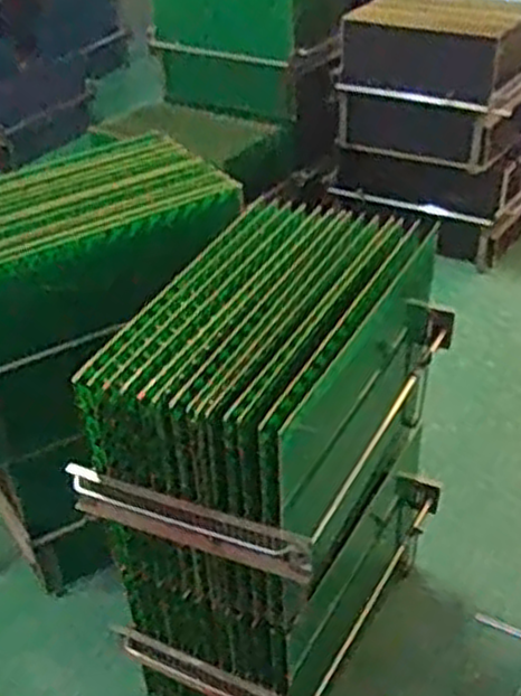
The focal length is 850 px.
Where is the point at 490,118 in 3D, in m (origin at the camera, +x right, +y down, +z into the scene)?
(0.668, -0.651, 2.727)

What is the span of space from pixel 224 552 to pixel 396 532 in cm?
64.8

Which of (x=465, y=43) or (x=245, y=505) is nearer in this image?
(x=245, y=505)

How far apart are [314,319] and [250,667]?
58.6 centimetres

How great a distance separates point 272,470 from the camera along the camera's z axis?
1.134 meters

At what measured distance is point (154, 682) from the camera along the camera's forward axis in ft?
5.415

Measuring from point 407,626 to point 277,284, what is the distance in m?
0.854

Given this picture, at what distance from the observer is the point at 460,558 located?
192.9 cm

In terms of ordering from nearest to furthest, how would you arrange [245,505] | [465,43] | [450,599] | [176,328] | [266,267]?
[245,505]
[176,328]
[266,267]
[450,599]
[465,43]

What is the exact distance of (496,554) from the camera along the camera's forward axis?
1.949m

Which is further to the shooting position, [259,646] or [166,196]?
[166,196]

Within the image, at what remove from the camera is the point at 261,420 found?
3.677 feet

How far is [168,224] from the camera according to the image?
166.3cm

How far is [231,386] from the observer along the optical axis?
3.888 ft

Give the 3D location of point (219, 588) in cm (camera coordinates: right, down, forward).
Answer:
(-6.5, 38.8, 134.2)

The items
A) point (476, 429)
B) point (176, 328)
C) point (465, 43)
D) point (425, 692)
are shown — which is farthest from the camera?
point (465, 43)

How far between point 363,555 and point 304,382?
2.055ft

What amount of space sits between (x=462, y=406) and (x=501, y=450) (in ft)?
0.565

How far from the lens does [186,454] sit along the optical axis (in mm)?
1188

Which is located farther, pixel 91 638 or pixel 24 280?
pixel 91 638

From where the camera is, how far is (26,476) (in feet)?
5.981

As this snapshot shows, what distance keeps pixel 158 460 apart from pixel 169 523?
0.112 meters

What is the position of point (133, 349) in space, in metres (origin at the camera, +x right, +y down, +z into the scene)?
(-0.185, 0.005, 1.257)
